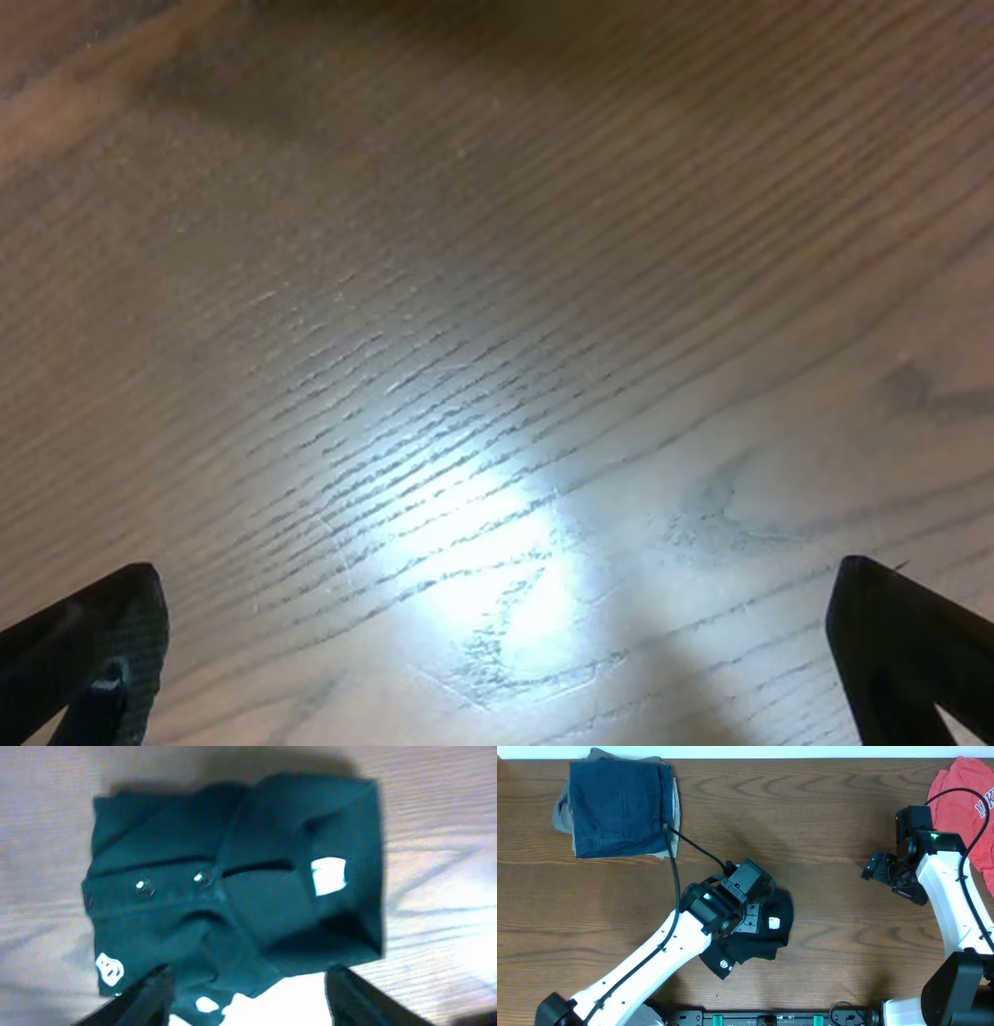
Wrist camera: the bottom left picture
1. The white tag at (328, 875): left or right of the hand?
right
2. Is the white logo at (110, 968) on the gripper's line, within 50 mm? Write 1 for yes and 0 for no.
0
3. If we only count the gripper's forward direction, how far is the white tag at (328, 875) from the fingertips, in millimeters? Digits only.
129
4. How far does the hand need to go straight ahead to be even with the white logo at (110, 968), in millimeters? Digits only.
72
